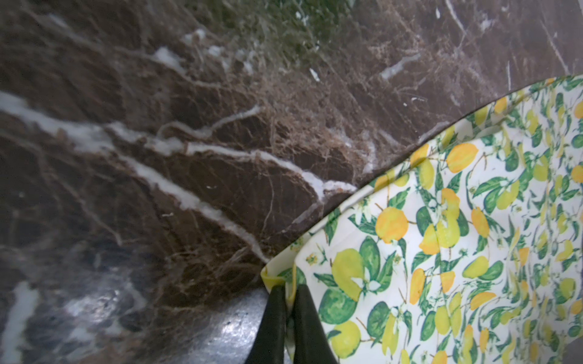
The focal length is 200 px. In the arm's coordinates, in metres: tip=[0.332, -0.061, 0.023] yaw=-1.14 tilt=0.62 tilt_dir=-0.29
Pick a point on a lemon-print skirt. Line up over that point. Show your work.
Lemon-print skirt: at (438, 268)
Going straight down, the gripper lands at: (280, 285)
Offset right in the picture ~ 0.124 m
Offset up in the picture ~ -0.012 m (as if seen from straight overhead; perspective puts the point's pixel above the landing spot)
Picture right, in the arm's axes = (cos(yaw), sin(yaw)) = (cos(-1.14), sin(-1.14)) = (0.418, -0.909)
Picture up, in the arm's axes = (-sin(yaw), cos(yaw)) = (0.909, 0.418)
Move = offset right * picture right + offset up * picture up = 0.124 * (0.418, -0.909) + (-0.012) * (0.909, 0.418) = (0.041, -0.118) m
Goal = tip + move = (0.332, -0.061) + (0.041, -0.118) = (0.373, -0.179) m
Length of the move = sqrt(0.041**2 + (-0.118)**2) = 0.125 m
Lined up to begin with (within 0.02 m)? 0.125 >= 0.02, so no
